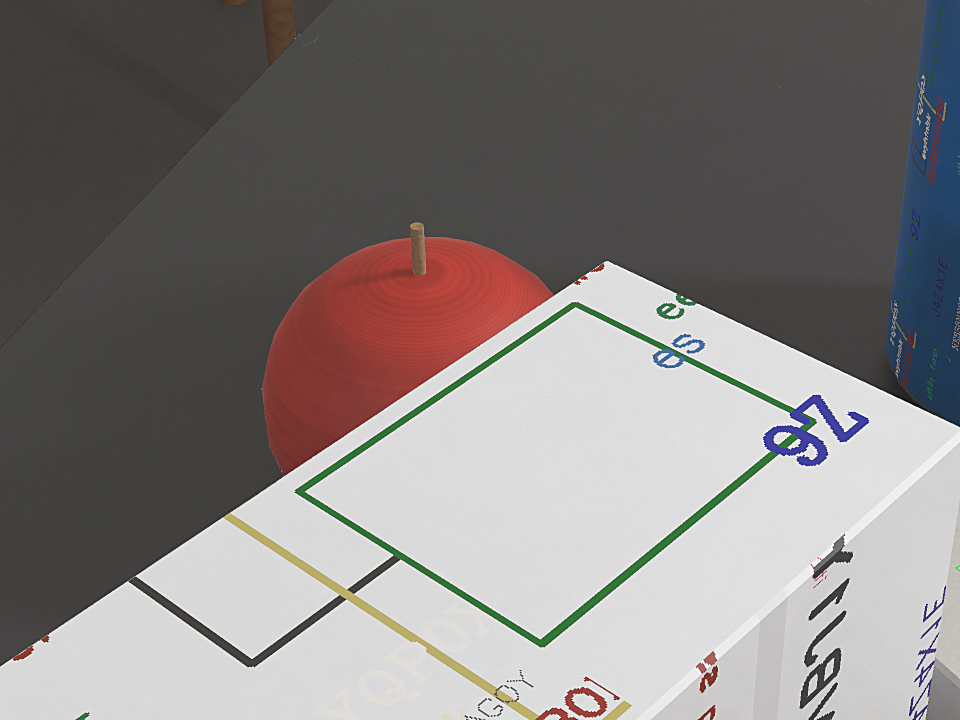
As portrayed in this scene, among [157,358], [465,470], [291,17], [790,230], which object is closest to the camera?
[465,470]

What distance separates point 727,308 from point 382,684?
239mm

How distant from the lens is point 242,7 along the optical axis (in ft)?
6.95

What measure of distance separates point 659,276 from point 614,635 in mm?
237

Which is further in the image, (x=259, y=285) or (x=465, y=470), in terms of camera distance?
(x=259, y=285)

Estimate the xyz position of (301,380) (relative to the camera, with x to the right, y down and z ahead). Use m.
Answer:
(-0.033, 0.004, 0.356)

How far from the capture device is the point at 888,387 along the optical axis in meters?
0.42

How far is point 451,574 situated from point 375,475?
0.02 metres

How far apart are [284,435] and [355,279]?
0.104 feet

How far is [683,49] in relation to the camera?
548 millimetres

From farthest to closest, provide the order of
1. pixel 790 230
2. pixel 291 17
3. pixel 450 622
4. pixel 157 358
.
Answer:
pixel 291 17
pixel 790 230
pixel 157 358
pixel 450 622

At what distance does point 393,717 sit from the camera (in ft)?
0.72

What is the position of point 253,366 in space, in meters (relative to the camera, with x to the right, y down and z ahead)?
(-0.051, 0.001, 0.436)

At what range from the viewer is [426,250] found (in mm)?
368

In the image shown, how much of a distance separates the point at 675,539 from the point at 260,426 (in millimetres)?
191

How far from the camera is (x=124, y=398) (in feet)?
1.40

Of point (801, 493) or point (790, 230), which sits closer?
point (801, 493)

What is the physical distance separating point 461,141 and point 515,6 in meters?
0.08

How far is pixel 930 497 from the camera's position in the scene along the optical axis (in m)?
0.26

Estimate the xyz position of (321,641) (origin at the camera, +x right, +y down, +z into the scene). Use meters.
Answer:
(-0.019, 0.033, 0.230)

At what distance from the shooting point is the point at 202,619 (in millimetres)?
233

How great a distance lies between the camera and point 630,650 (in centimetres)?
22.7
